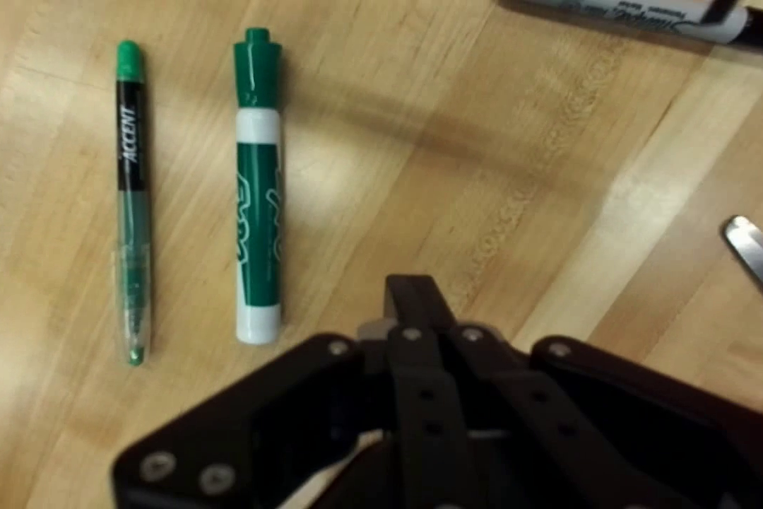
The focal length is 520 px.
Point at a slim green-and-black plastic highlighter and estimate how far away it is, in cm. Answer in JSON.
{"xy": [133, 205], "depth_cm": 21.6}
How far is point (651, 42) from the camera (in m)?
0.195
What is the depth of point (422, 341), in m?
0.123
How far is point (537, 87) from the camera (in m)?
0.202
